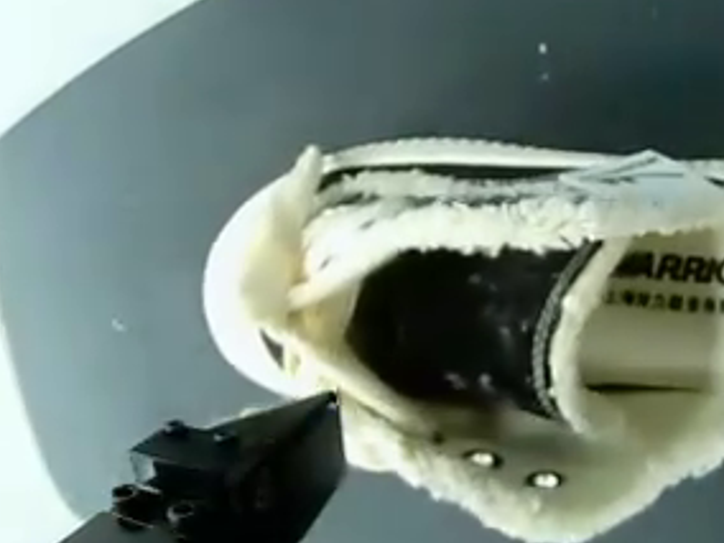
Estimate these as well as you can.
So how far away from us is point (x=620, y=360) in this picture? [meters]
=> ~0.160 m
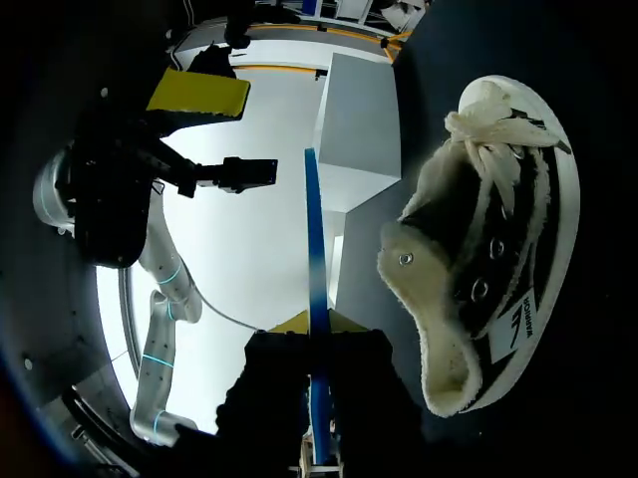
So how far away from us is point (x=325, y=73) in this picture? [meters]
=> ~1.057 m
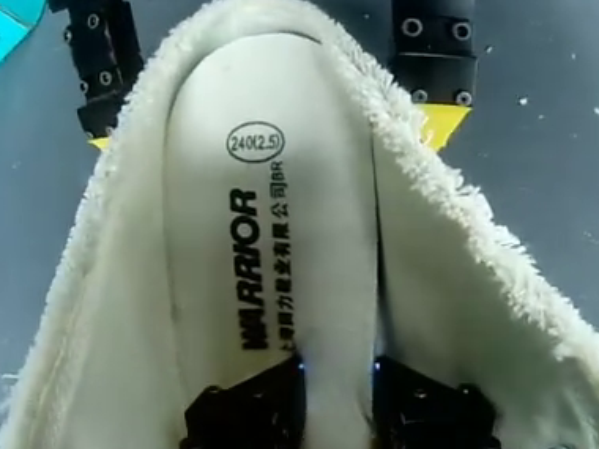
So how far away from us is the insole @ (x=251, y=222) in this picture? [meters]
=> ~0.096 m
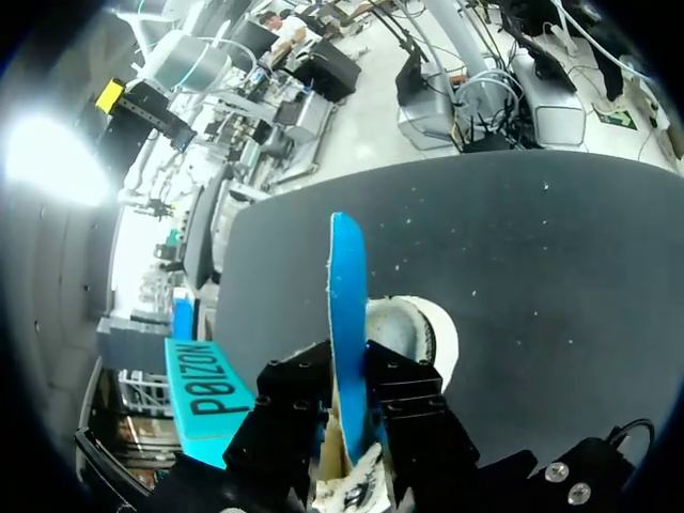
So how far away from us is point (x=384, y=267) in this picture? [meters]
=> ~0.206 m
